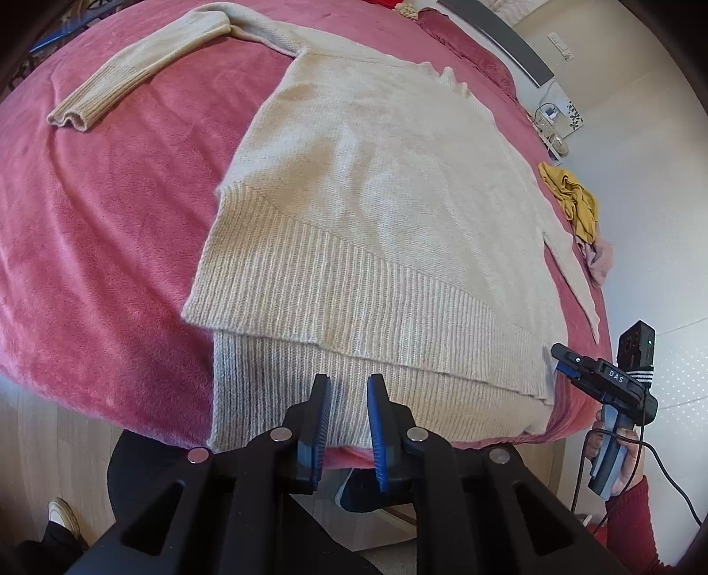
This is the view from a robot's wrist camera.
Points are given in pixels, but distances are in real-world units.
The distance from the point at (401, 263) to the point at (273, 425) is 13.7 centimeters.
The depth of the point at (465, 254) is 23.6 centimeters.
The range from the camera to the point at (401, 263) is 19.4 centimeters.
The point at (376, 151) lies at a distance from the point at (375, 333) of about 16.1 centimeters.
